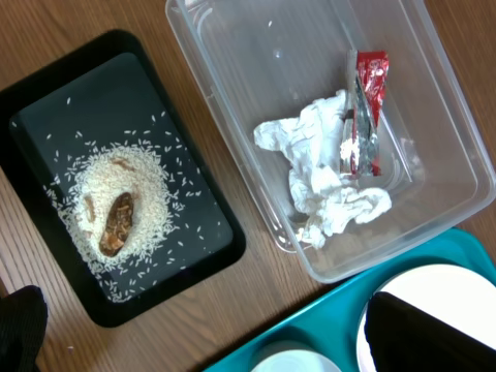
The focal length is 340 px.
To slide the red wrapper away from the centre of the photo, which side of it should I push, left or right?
Left
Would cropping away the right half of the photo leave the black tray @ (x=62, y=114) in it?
Yes
